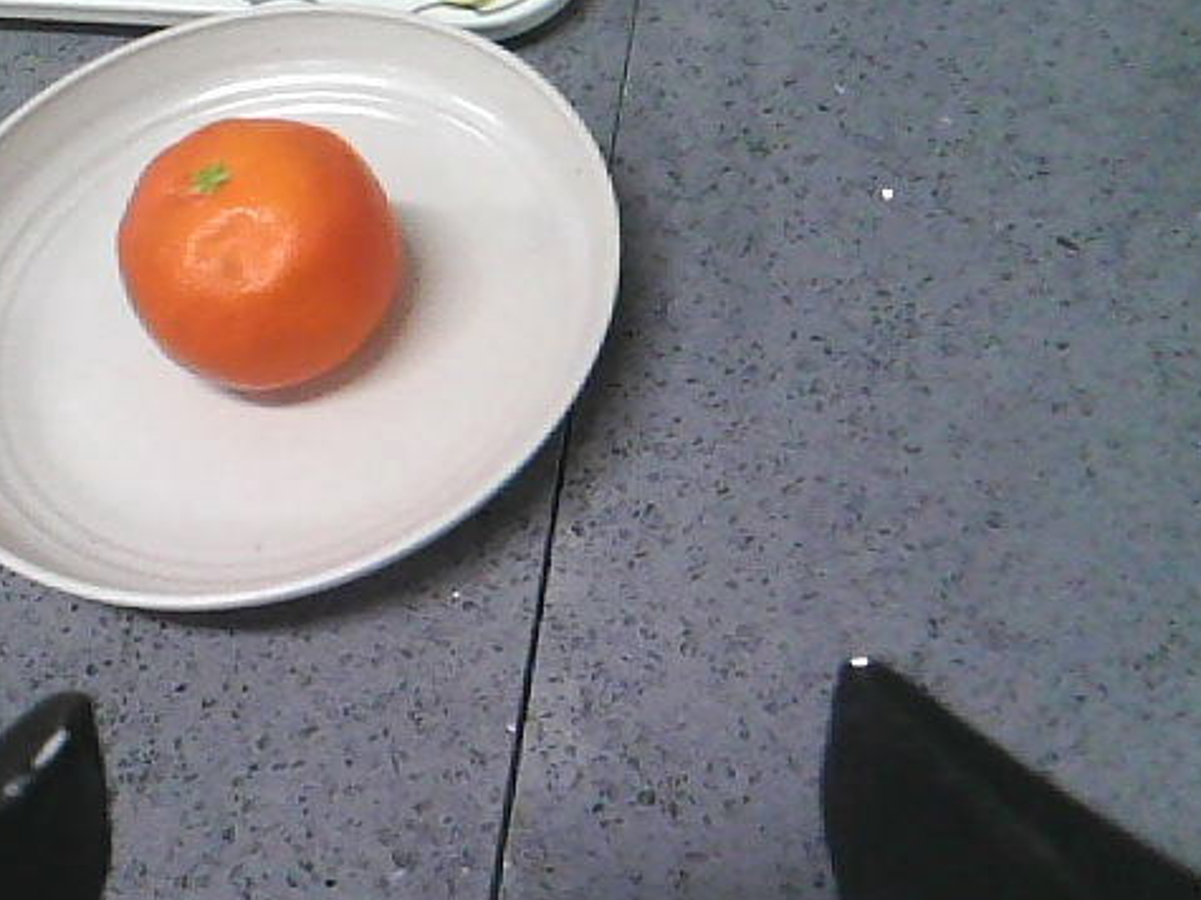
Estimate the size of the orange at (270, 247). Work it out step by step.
Actual size ≈ 6.8 cm
Endpoints: (137, 314), (384, 191)
Apparent size = √((384 - 137)² + (314 - 191)²) = 276 px
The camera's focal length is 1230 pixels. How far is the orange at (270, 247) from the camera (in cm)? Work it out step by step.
Distance from the camera = focal length · actual size / apparent size = 1230 · 6.8 / 276 = 30.3 cm
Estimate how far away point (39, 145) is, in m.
0.368
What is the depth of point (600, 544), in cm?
29.3
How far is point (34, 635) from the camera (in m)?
0.304
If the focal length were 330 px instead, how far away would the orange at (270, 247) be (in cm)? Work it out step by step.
Distance from the camera = focal length · actual size / apparent size = 330 · 6.8 / 276 = 8.1 cm
